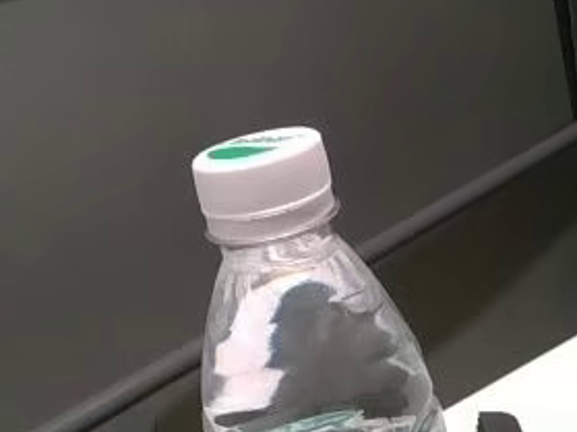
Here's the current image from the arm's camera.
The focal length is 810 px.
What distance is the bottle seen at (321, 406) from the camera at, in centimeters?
17.8 centimeters.
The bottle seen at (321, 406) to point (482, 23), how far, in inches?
40.1 inches.
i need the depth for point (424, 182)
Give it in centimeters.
108.3 centimeters.
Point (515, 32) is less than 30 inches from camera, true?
No.
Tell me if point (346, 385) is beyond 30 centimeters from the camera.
No.
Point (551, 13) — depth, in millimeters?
1213 millimeters.
